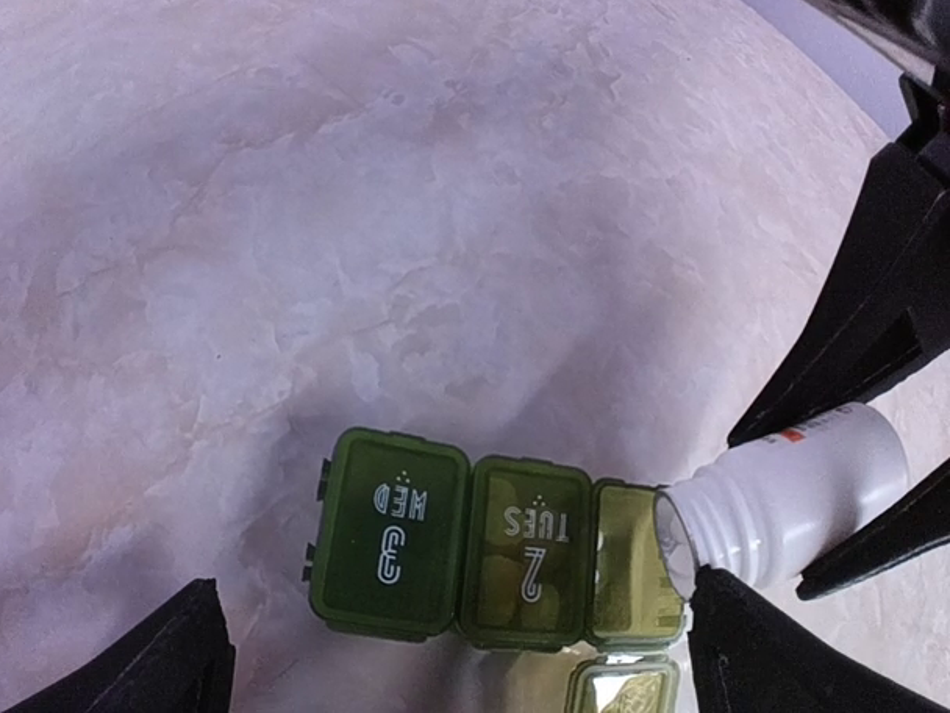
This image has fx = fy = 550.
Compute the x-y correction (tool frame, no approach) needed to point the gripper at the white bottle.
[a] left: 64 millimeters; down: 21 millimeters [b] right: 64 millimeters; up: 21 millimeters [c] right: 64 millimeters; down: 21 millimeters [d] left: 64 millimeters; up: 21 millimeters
[b]
